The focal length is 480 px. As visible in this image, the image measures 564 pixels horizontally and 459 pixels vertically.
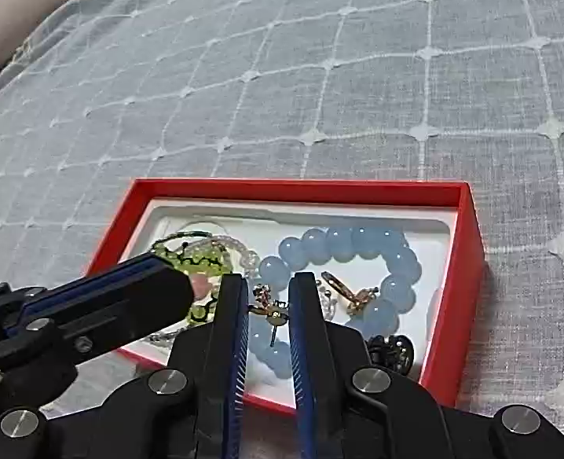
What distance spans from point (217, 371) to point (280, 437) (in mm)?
137

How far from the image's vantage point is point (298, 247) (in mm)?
204

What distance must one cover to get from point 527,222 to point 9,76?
32.26 inches

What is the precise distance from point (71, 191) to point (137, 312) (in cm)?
31.7

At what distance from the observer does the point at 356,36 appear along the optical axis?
0.337 m

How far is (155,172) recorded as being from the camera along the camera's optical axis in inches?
14.19

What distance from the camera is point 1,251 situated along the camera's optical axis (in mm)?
419

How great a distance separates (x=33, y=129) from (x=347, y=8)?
414 millimetres

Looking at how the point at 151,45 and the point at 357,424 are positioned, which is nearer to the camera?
the point at 357,424

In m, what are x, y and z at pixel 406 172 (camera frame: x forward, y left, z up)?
(0.250, -0.066, 0.029)

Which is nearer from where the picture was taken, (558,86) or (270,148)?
(558,86)

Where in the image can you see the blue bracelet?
(347, 244)

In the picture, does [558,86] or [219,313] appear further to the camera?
[558,86]

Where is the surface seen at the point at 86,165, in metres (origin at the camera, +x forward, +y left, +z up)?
(0.424, 0.183, 0.056)

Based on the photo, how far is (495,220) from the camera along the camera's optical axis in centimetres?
21.2

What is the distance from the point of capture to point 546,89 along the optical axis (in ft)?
0.761

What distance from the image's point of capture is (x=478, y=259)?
0.625ft

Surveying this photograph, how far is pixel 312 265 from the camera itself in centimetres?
19.8
